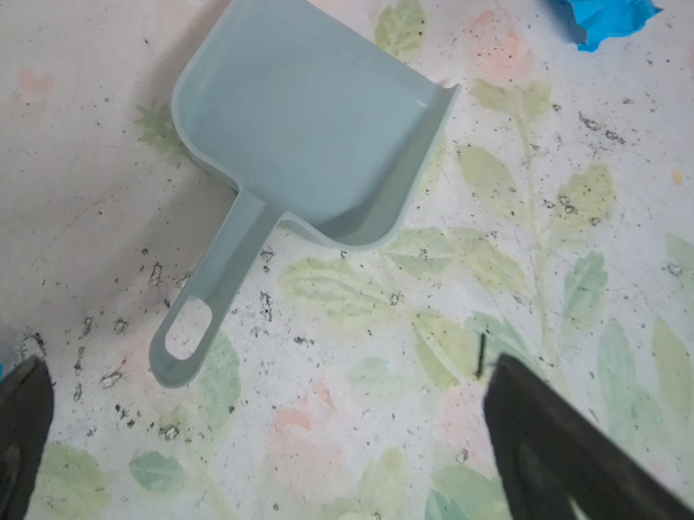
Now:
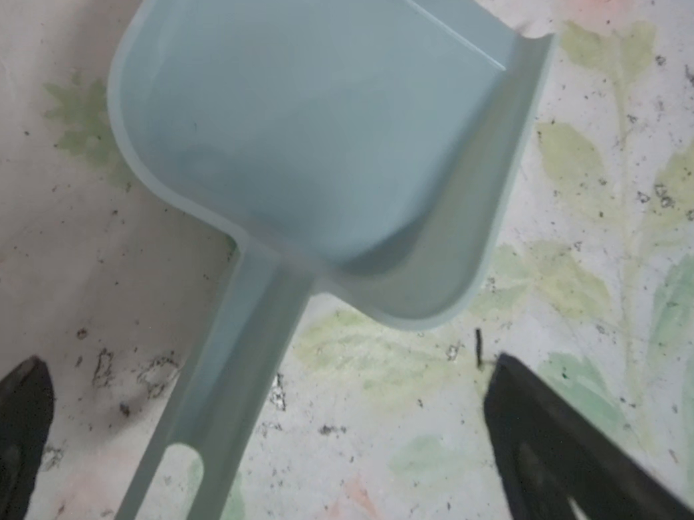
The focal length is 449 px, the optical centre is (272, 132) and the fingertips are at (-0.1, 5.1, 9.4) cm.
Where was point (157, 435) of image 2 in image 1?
[183, 292]
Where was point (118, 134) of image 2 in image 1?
[177, 126]
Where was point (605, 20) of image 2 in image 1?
[508, 79]
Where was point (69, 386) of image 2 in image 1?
[135, 283]
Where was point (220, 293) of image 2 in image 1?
[224, 215]
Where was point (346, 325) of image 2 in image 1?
[315, 269]
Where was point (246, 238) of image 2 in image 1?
[244, 187]
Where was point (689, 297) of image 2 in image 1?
[597, 285]
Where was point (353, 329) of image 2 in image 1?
[320, 272]
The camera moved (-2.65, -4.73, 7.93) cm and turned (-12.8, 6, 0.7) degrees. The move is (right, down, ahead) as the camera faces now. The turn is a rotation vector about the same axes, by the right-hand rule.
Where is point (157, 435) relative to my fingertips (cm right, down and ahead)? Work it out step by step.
Same point in image 1: (183, 292)
Lens distortion: small
Corrected for the turn = (183, 292) rotated by (12.8, -6, -0.7) degrees = (140, 189)
Disparity in y = 189 - 435 = -246 px
Pixels from centre = 189 - 132 = 57 px
Depth = (focal length * move down - pixels from centre * move ahead) / disparity = (449 * (-4.73) - 57 * 7.93) / (-246) = (-2123.77 - 452.01) / (-246) = -2575.78 / (-246) = 10.5 cm
Right of the camera ~ -2.6 cm
Down from the camera ~ 6.7 cm
From the fingertips = (right, down, depth) - fingertips = (-2.6, 6.7, 10.5) - (-0.1, 5.1, 9.4) = (-2.5, 1.6, 1.1) cm
Would the fingertips close on that exact spot? maybe
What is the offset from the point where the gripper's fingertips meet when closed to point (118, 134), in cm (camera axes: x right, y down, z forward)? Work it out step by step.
Same point in image 1: (177, 126)
Lens distortion: small
Corrected for the turn = (177, 126) rotated by (12.8, -6, -0.7) degrees = (122, 23)
Disparity in y = 23 - 134 = -111 px
Pixels from centre = 23 - 132 = -109 px
Depth = (focal length * move down - pixels from centre * move ahead) / disparity = (449 * (-4.73) - (-109) * 7.93) / (-111) = (-2123.77 - (-864.37)) / (-111) = -1259.4 / (-111) = 11.3 cm
Right of the camera = (x - centre x) * depth / focal length = (118 - 272) * 11.3 / 449 = -3.9 cm
Down from the camera = (y - centre y) * depth / focal length = (134 - 132) * 11.3 / 449 = 0.1 cm
From the fingertips = (right, down, depth) - fingertips = (-3.9, 0.1, 11.3) - (-0.1, 5.1, 9.4) = (-3.8, -5.0, 1.9) cm
Would the fingertips close on that exact spot? no
